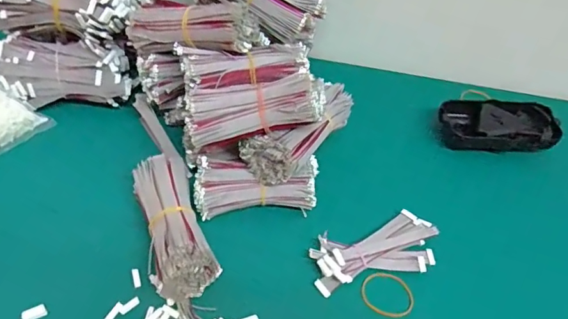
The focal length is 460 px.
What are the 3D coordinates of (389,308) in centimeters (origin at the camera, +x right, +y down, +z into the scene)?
(7.7, 10.9, 33.6)

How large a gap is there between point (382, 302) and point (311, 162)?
11.8cm

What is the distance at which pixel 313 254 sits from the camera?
0.35 meters

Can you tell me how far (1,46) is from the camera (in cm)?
40.5

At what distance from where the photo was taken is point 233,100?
329 mm

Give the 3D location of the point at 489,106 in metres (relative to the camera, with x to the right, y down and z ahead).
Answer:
(0.201, -0.052, 0.451)

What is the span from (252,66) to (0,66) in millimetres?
227

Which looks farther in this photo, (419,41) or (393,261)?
(419,41)

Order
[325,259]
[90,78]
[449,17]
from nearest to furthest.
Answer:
[325,259]
[90,78]
[449,17]

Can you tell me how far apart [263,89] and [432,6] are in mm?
289

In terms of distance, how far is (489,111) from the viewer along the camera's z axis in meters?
0.45

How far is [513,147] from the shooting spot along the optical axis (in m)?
0.43

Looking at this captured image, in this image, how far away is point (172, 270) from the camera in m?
0.31

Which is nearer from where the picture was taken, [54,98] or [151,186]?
[151,186]

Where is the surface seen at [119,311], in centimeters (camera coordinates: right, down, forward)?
(-11.2, 10.3, 31.6)

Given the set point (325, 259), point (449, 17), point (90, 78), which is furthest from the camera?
point (449, 17)

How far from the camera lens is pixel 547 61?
0.52m

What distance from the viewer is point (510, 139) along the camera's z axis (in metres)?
0.43

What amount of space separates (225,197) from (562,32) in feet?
1.38

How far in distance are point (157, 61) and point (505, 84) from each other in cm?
39.7

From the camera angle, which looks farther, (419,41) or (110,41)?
(419,41)

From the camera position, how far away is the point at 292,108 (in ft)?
1.06

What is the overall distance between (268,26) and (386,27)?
22.1cm
